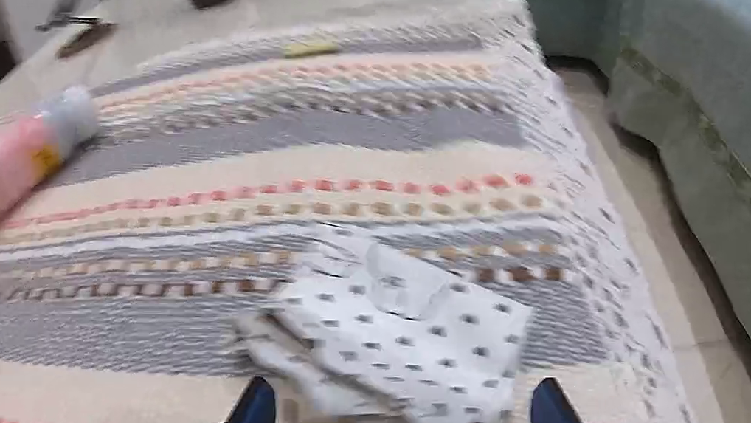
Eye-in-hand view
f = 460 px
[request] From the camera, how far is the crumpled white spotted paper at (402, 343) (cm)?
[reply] 13.9
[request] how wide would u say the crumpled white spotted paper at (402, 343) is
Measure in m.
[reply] 0.085
